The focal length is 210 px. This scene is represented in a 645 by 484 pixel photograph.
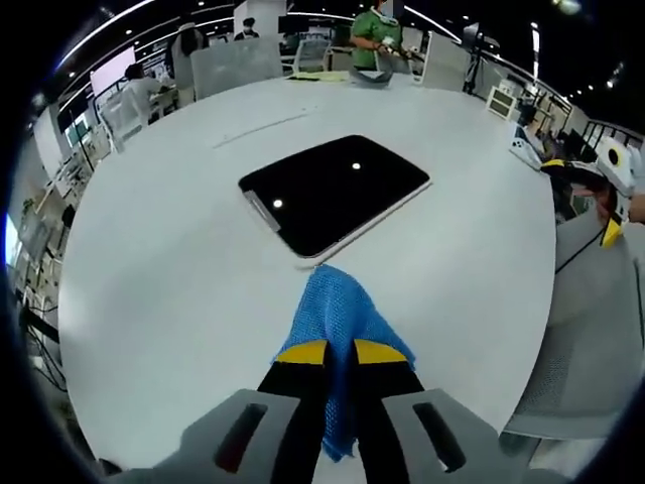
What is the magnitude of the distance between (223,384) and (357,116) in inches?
20.29

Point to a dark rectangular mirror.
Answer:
(335, 192)

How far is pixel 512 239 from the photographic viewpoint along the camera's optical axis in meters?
0.229

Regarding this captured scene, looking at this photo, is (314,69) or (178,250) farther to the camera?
(314,69)

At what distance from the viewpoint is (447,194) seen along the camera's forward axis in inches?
10.57

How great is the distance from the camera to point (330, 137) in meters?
0.339

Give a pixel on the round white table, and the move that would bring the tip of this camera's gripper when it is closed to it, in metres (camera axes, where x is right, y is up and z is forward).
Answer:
(161,252), offset (-0.201, 0.044, 0.067)

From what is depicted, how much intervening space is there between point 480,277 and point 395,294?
10.7cm

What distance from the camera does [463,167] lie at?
322 mm

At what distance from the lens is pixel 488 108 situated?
858mm

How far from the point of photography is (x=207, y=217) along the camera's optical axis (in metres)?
0.224

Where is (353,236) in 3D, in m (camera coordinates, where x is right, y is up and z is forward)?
(0.020, 0.011, 0.213)

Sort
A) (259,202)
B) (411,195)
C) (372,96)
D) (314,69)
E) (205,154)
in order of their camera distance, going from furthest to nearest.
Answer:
(314,69) → (372,96) → (205,154) → (411,195) → (259,202)

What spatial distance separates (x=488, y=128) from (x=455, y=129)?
0.298 meters

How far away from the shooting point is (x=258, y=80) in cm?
75.9

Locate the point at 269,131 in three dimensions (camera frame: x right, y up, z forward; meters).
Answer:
(-0.123, 0.222, 0.353)

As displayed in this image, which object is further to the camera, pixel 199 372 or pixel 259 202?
pixel 259 202

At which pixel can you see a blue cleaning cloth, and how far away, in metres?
(338, 318), 0.118 metres

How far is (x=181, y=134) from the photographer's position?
0.385 metres

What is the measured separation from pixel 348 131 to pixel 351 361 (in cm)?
38.0
